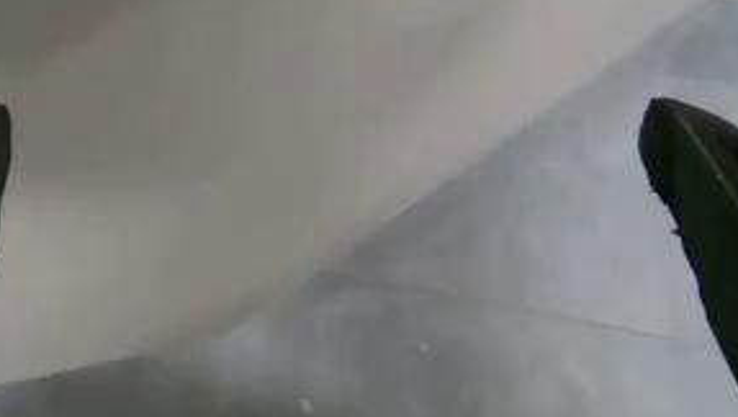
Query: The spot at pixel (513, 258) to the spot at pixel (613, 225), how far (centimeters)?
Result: approximately 8.1 cm
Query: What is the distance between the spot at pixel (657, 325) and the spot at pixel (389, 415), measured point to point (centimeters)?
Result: approximately 21.7 cm
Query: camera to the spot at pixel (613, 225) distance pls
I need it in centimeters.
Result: approximately 69.0 cm
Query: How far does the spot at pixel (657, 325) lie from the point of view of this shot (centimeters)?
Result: approximately 67.9 cm
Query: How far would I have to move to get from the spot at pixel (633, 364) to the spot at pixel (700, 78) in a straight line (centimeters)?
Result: approximately 22.7 cm
